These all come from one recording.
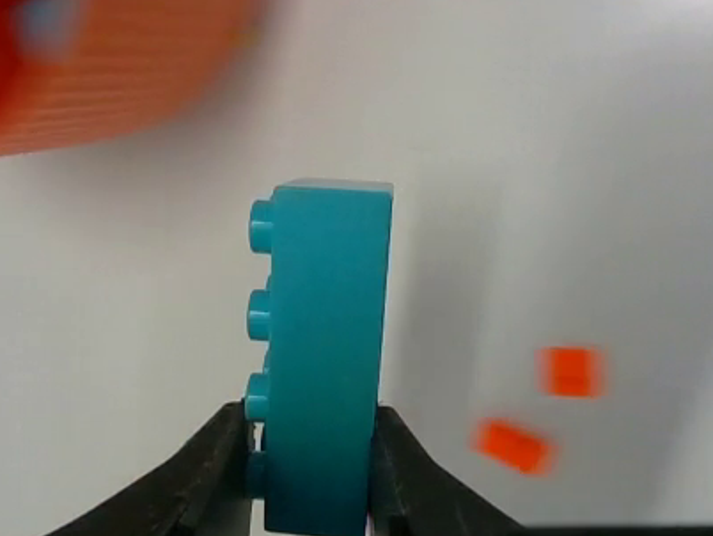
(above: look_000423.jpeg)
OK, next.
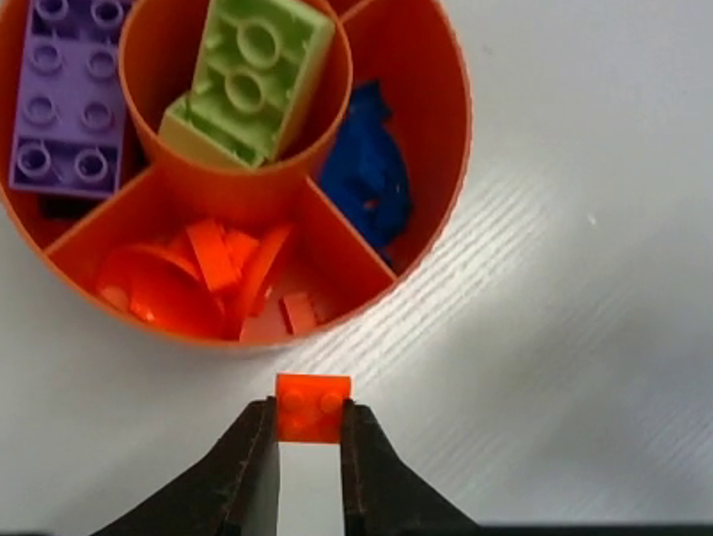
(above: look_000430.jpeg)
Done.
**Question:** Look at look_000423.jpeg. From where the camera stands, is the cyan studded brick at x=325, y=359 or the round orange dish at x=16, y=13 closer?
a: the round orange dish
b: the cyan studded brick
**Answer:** b

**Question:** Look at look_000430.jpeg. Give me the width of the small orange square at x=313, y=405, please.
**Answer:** 1.4 centimetres

